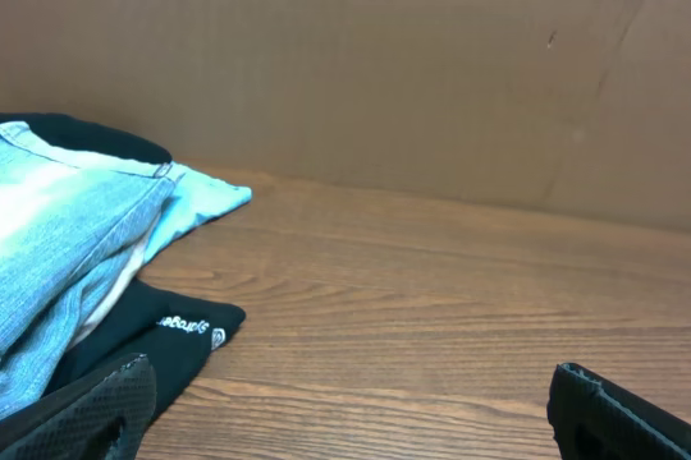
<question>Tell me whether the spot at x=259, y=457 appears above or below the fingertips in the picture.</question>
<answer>below</answer>
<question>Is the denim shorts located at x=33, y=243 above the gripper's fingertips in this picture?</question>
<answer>yes</answer>
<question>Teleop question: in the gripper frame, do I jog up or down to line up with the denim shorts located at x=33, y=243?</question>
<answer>down</answer>
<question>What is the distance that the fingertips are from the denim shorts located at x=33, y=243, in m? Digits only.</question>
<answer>0.298</answer>
